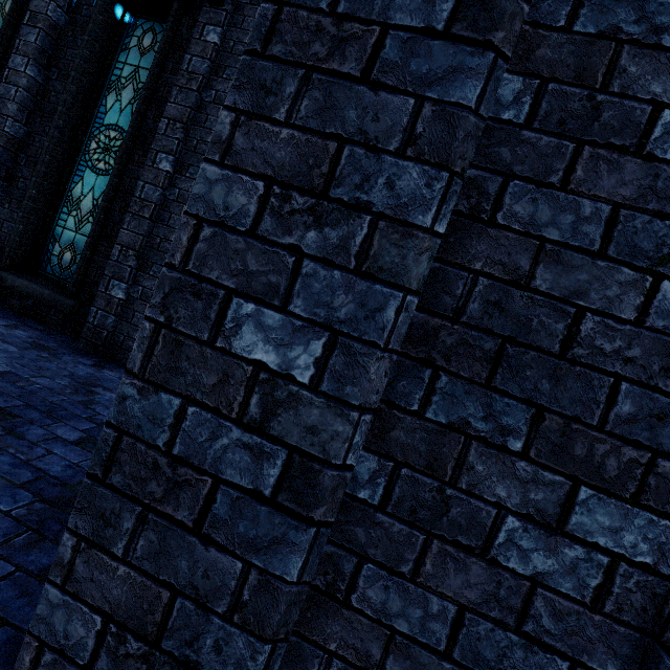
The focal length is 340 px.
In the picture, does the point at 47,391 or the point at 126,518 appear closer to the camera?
the point at 126,518

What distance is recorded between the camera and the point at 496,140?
1.24m

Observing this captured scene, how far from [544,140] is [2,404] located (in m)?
4.03

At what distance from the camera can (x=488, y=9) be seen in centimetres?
98

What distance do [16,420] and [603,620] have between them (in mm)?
3712

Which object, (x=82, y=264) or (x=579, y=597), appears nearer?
(x=579, y=597)

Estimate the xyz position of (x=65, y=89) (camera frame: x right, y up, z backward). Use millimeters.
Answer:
(-4284, 3902, -5324)

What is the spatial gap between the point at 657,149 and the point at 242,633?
207cm

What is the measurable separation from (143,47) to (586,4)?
694 centimetres

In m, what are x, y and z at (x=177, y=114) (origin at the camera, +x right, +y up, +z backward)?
(-2.26, 3.16, -4.80)

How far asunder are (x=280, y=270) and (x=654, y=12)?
1.60 metres

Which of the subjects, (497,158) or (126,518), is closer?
(126,518)

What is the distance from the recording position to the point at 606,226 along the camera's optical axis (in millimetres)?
1164

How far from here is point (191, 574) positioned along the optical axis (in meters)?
1.04

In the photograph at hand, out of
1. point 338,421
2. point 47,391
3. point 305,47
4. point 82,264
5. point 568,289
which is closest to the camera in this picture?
point 338,421

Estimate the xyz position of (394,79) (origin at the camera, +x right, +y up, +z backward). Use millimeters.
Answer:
(179, 776, -1016)

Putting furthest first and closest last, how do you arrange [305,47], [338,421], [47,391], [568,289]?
1. [47,391]
2. [568,289]
3. [305,47]
4. [338,421]

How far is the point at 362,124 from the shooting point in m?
1.02

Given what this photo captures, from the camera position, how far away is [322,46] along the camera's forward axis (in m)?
1.06

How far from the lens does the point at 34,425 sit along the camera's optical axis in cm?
264

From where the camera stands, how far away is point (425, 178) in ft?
3.23

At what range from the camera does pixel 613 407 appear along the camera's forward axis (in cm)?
113

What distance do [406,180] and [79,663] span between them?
184cm
